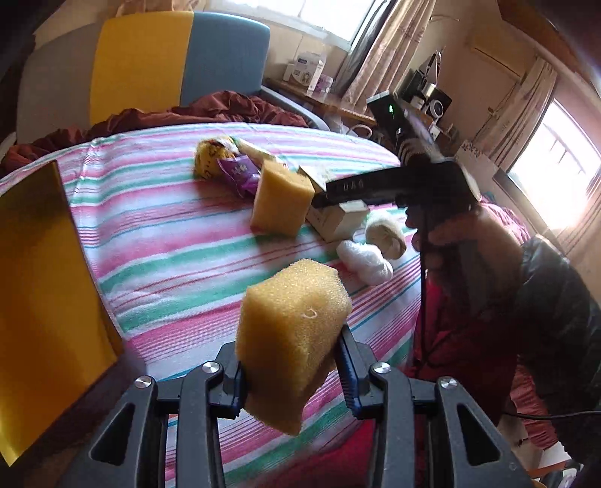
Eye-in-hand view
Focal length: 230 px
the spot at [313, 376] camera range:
8.7 centimetres
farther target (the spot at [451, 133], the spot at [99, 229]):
the spot at [451, 133]
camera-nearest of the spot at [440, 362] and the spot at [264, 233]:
the spot at [440, 362]
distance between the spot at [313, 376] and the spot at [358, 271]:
17.1 centimetres
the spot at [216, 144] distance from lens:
24.6 centimetres
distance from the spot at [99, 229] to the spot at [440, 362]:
37.2 centimetres
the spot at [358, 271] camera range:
24.2 centimetres
